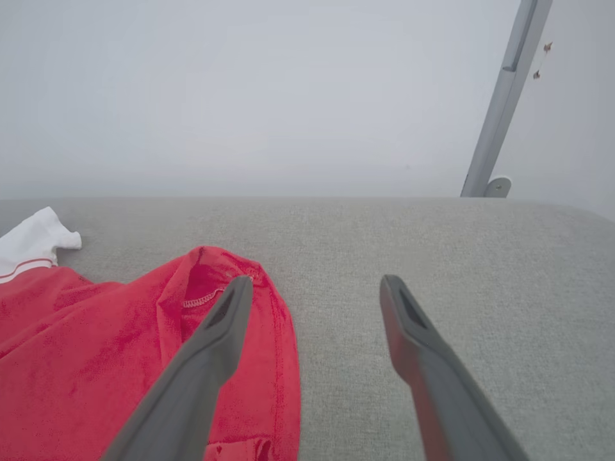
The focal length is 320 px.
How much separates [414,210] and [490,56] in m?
0.26

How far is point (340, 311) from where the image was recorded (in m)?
0.27

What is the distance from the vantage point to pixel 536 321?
0.26 m

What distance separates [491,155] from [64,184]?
0.81 metres

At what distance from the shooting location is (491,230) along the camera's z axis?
0.35 meters

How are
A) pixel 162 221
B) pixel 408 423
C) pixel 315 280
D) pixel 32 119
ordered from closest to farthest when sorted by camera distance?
1. pixel 408 423
2. pixel 315 280
3. pixel 162 221
4. pixel 32 119

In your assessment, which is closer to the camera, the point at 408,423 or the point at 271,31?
the point at 408,423

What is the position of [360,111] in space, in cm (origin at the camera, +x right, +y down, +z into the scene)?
(8.4, -18.7, 49.6)

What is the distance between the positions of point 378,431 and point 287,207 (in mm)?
262

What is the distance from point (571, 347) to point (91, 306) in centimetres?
39.0

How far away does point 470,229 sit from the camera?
353mm

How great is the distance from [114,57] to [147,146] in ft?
0.47

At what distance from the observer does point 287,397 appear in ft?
0.71

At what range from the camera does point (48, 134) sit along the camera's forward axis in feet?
1.78

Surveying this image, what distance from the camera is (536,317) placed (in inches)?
10.40

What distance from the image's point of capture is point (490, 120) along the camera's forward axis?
0.52 meters

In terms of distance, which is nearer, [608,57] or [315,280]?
[315,280]

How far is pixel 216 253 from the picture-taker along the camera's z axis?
0.26 meters

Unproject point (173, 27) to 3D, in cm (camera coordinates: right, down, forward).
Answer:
(-18.4, -28.1, 42.9)

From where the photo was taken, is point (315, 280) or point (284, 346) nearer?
point (284, 346)

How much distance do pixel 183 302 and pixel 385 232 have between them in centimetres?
21.7

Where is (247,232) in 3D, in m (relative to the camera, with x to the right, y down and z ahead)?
(-0.067, 0.003, 0.359)

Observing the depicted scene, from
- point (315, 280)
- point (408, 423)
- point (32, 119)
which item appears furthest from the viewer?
point (32, 119)
